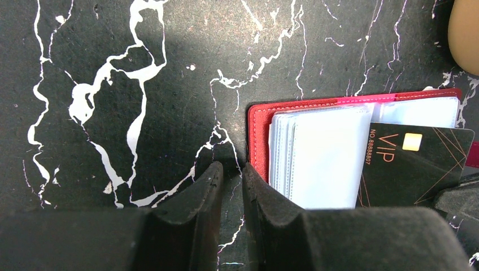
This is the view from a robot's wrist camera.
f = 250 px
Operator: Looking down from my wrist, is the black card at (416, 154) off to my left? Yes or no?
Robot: No
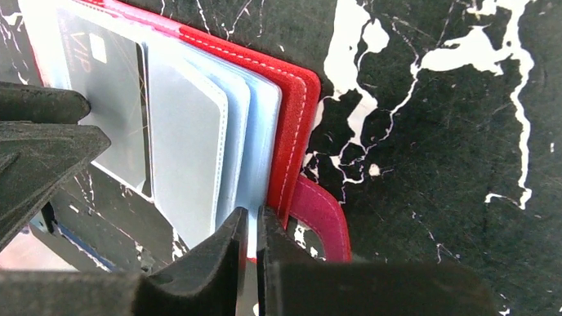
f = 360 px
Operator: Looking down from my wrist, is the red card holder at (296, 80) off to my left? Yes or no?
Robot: No
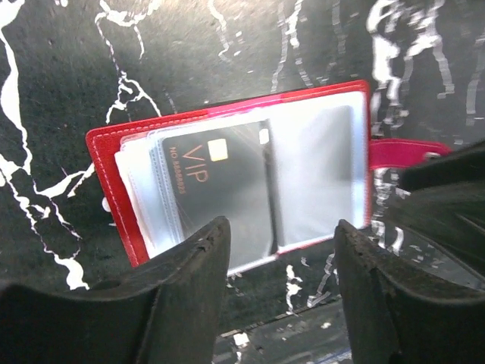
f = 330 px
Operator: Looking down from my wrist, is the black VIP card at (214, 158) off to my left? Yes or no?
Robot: Yes
